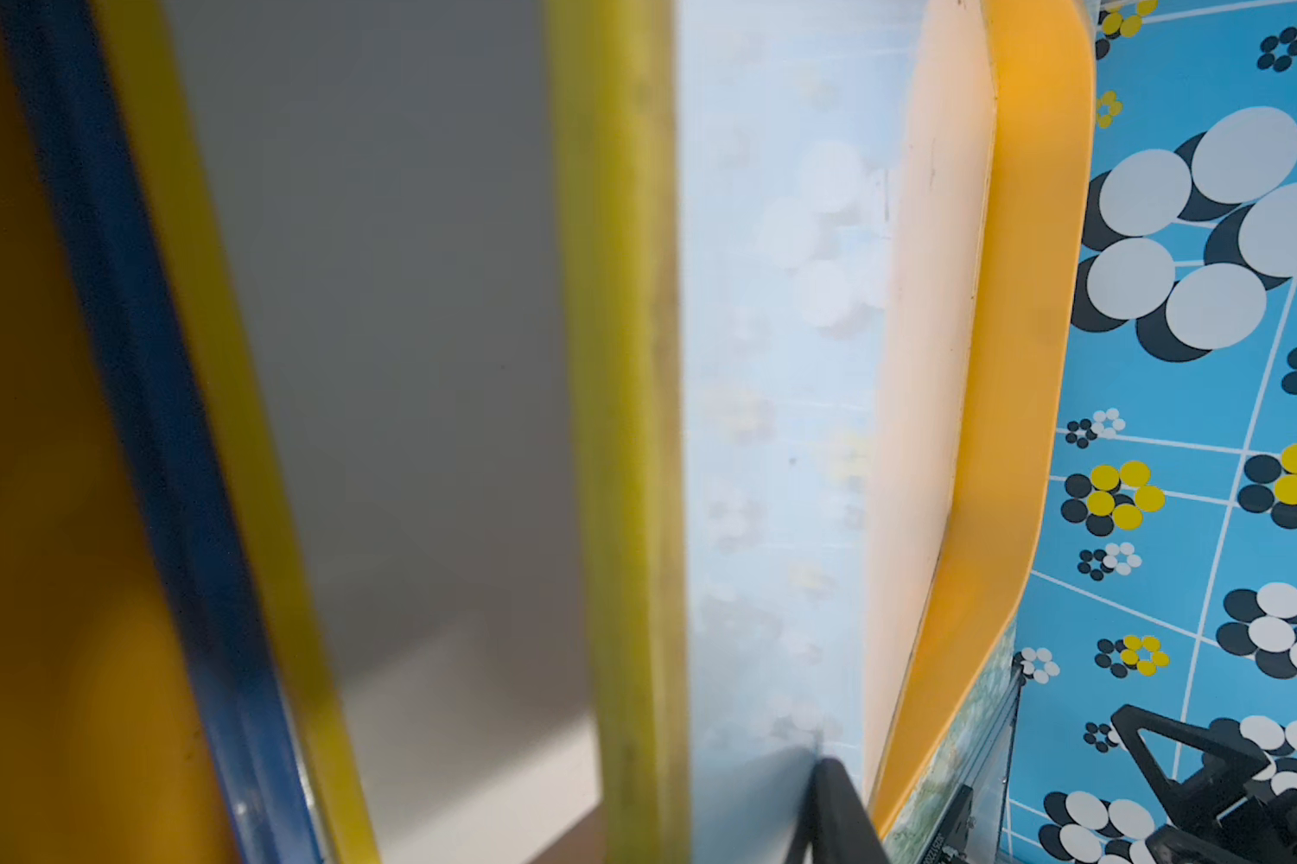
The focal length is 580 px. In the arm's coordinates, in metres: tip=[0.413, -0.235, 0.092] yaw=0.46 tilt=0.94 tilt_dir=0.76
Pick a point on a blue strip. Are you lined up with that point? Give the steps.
Blue strip: pixel (45, 20)
Spot straight below the gripper: (537, 673)
Gap right in the image: about -0.054 m
Gap up in the image: about 0.100 m
Image right, in the arm's axes = (cos(yaw), sin(yaw)) = (cos(0.46), sin(0.46)) = (0.896, 0.444)
Image up, in the arm's axes = (-sin(yaw), cos(yaw)) = (-0.444, 0.896)
Move = gap right * image right + gap up * image up = -0.054 * (0.896, 0.444) + 0.100 * (-0.444, 0.896) = (-0.093, 0.066) m
Target = tip + move = (0.413, -0.235) + (-0.093, 0.066) = (0.320, -0.169) m
Length of the move = sqrt((-0.093)^2 + 0.066^2) = 0.114 m
Lined up (within 0.02 m)? 0.114 >= 0.02, so no
